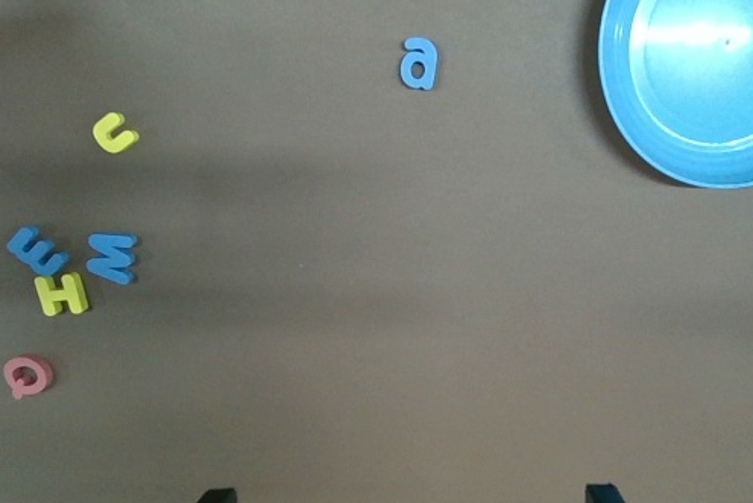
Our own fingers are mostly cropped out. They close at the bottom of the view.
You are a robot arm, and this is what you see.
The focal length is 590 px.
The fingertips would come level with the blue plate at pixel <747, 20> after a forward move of 10.3 inches.
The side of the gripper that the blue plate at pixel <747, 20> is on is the right.
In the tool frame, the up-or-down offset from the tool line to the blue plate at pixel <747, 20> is 8.3 inches up.
